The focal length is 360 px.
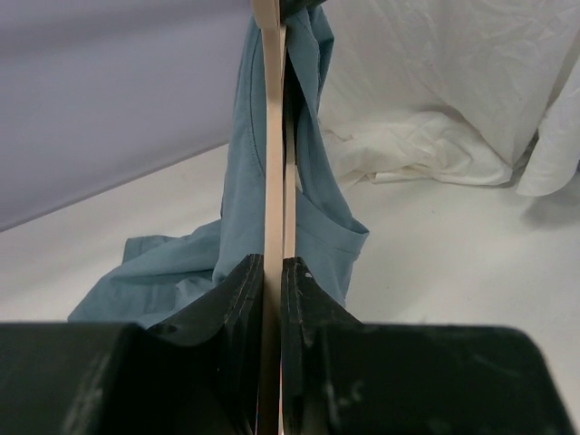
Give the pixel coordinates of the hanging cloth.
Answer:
(308,181)

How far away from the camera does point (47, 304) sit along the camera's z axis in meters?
0.462

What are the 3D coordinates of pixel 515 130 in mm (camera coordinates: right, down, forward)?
(314, -127, 482)

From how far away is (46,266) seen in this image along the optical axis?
1.666 feet

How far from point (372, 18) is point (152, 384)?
55.6 centimetres

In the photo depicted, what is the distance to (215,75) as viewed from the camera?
62.3 cm

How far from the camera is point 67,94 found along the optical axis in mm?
523

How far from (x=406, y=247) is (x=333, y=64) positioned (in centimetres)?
32.1

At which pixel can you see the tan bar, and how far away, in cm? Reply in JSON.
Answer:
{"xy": [272, 163], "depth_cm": 14.5}

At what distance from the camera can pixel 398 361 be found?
3.2cm

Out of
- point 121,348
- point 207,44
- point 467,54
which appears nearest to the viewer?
point 121,348

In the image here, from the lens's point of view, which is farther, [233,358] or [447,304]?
[447,304]

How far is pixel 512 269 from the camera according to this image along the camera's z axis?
44.5cm

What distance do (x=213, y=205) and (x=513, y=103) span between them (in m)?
0.443

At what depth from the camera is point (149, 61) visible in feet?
1.819

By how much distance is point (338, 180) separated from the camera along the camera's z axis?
567mm

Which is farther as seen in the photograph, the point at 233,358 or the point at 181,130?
the point at 181,130

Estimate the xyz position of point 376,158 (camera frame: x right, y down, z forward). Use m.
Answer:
(0.139, -0.100, 0.546)

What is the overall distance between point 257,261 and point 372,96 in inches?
21.12
